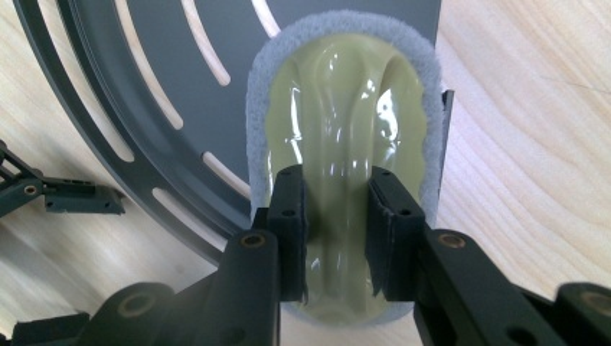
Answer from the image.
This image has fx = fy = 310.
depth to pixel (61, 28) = 7.5 inches
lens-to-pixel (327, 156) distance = 3.8 inches
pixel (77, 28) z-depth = 7.4 inches
